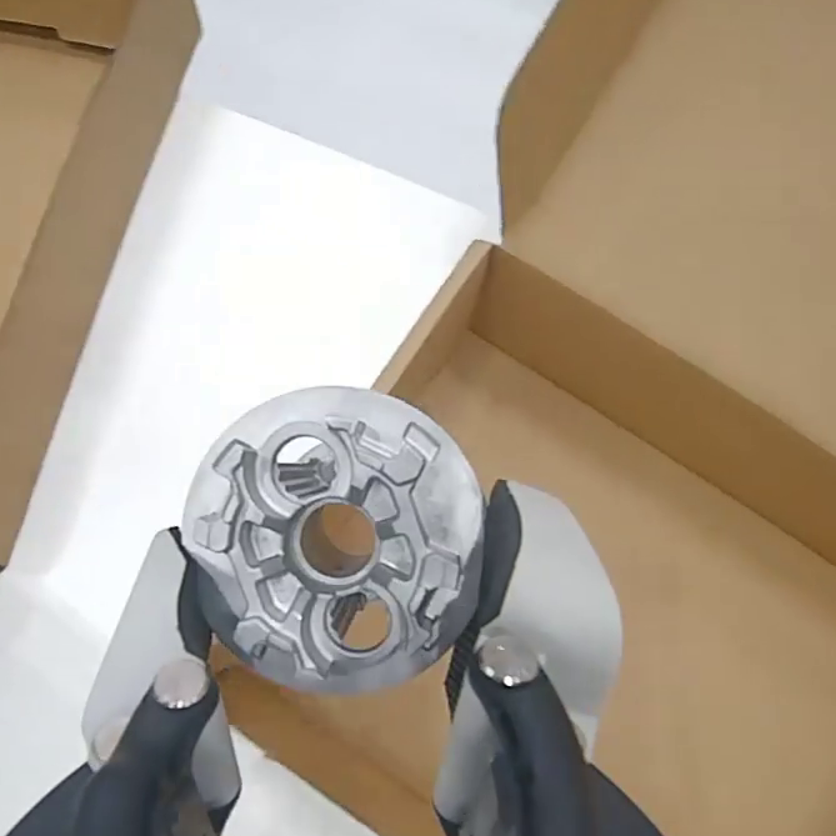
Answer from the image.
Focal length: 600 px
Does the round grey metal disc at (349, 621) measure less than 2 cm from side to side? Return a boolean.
false
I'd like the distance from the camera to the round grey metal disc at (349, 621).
I'd say 4.6 in.
